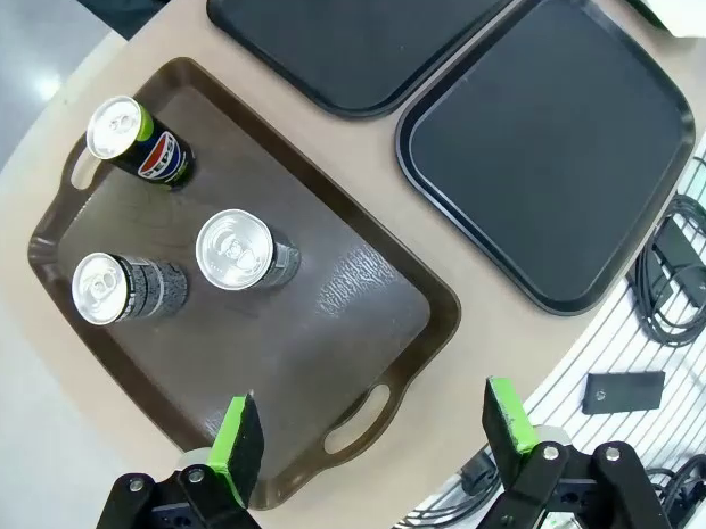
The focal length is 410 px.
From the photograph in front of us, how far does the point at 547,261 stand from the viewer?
369mm

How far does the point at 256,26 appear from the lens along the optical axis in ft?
1.250

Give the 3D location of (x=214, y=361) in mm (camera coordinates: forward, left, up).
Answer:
(371, 132, -92)

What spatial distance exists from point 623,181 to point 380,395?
337mm

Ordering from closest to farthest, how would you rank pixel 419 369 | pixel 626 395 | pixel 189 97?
pixel 419 369, pixel 189 97, pixel 626 395

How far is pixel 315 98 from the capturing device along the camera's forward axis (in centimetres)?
37.6

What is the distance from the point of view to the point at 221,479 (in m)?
0.090

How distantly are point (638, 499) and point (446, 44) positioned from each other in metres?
0.420

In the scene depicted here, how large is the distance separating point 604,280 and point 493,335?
133 millimetres

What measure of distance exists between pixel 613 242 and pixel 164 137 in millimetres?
435

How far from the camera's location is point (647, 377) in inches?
19.78

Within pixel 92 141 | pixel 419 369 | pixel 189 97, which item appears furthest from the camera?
pixel 189 97

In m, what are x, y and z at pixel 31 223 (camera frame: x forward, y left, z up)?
(0.383, 0.381, 0.051)

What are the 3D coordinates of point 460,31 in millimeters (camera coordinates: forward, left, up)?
(378, -113, 246)

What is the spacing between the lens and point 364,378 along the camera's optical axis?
1.210 ft

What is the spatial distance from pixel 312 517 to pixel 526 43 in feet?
1.805

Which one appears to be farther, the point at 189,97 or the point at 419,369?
the point at 189,97

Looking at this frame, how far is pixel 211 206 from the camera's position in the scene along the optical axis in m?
0.377

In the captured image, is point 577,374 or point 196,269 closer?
point 196,269

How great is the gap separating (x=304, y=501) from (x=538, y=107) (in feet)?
1.530

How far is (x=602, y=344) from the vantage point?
1.691 feet

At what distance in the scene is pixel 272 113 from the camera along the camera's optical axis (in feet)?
1.250
